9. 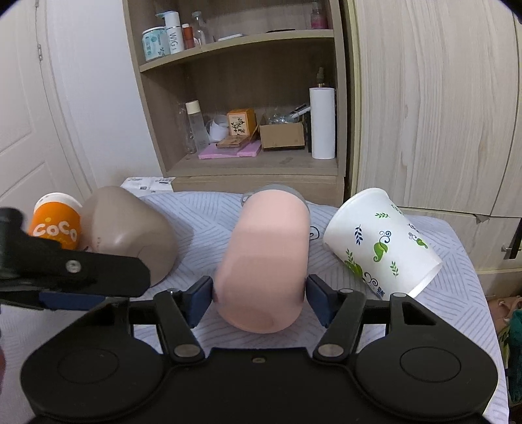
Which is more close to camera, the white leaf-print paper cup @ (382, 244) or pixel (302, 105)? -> the white leaf-print paper cup @ (382, 244)
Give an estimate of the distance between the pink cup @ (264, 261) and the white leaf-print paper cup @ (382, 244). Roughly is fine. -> roughly 8cm
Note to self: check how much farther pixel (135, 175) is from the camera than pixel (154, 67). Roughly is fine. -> roughly 66cm
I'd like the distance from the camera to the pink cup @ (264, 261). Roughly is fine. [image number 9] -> roughly 13cm
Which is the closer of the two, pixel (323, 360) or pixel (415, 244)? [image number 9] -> pixel (323, 360)
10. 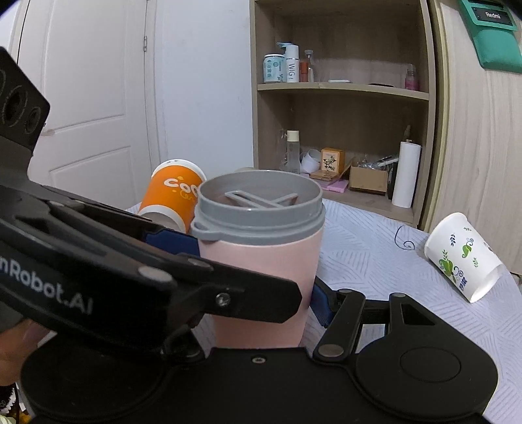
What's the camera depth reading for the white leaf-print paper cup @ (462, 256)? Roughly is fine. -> roughly 17cm
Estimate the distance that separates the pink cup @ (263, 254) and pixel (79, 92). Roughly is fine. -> roughly 129cm
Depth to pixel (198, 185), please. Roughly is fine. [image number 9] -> roughly 61cm
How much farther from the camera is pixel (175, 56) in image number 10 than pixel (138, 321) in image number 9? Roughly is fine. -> 96cm
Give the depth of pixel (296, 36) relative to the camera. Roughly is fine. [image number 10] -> roughly 69cm
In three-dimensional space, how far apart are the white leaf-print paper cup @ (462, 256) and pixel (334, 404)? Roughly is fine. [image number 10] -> roughly 22cm
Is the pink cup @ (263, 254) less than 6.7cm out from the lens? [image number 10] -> no
